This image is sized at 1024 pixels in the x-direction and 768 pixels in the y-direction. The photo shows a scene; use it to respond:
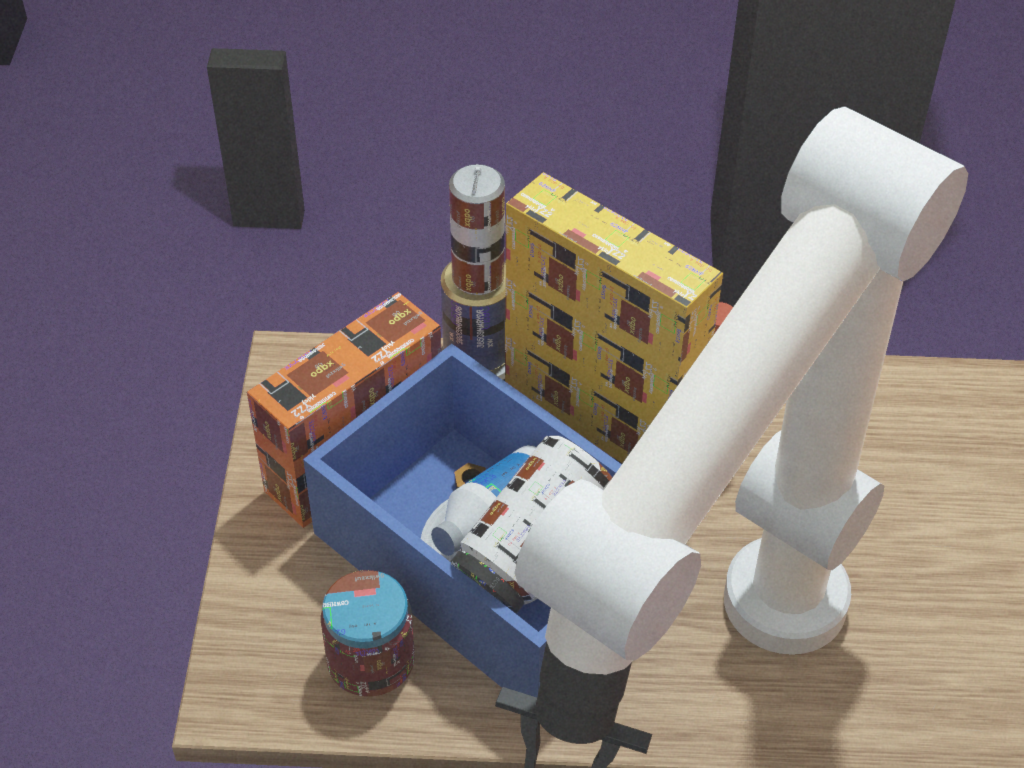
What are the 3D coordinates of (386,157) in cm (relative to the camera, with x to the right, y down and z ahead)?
(-24.6, -44.3, 329.7)

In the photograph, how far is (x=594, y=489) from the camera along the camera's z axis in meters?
1.192

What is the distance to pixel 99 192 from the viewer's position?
3.228m

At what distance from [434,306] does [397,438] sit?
4.517 ft

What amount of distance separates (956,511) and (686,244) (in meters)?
1.505

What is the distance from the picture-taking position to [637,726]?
1.538 m

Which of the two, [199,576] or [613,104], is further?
[613,104]

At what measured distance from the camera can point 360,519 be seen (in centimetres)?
157.0

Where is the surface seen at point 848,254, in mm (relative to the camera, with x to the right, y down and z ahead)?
(233, -90, 1165)

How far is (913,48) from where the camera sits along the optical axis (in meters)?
2.566

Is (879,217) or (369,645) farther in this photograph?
(369,645)

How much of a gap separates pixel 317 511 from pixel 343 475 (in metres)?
0.043

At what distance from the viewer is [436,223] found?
10.428ft

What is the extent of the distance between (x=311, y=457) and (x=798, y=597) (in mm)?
472

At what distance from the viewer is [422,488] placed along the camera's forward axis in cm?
170.9

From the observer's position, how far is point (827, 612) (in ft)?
5.177

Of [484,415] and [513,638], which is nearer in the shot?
[513,638]
